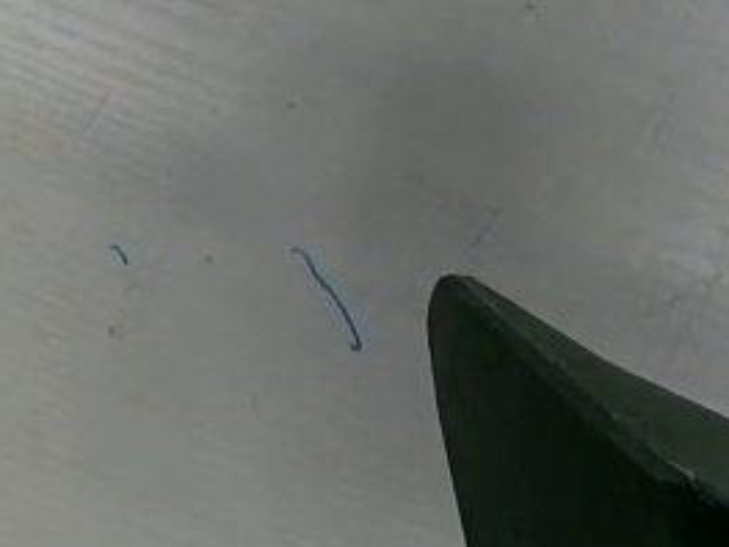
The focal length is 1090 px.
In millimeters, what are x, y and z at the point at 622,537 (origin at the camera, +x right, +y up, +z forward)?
(20, -20, 91)

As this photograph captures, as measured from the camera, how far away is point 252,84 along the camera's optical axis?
0.205 meters

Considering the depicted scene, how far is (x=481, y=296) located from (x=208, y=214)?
9.0 centimetres

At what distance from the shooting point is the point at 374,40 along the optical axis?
0.653ft

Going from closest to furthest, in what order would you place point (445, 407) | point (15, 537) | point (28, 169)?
point (445, 407), point (28, 169), point (15, 537)

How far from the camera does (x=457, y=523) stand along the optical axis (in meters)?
0.232

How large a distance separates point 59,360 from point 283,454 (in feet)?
0.172

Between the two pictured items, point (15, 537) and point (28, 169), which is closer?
point (28, 169)

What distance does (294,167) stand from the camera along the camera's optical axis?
21.0 cm

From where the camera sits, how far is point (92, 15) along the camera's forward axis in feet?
0.673

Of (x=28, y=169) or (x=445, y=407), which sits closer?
(x=445, y=407)

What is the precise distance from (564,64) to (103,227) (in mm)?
96

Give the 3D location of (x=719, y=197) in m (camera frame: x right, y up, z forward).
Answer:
(0.061, 0.014, 0.200)

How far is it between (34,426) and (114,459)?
2.0 centimetres

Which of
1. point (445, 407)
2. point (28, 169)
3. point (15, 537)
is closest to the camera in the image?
point (445, 407)

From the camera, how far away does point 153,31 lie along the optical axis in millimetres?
205

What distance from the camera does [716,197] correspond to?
20.0 cm

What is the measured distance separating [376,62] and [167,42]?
41 millimetres

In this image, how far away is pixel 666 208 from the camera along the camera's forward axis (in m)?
0.202

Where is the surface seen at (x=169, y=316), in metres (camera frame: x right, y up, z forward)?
(-0.041, -0.009, 0.226)

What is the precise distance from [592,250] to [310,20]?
66 mm

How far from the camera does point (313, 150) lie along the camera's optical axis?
0.208 meters
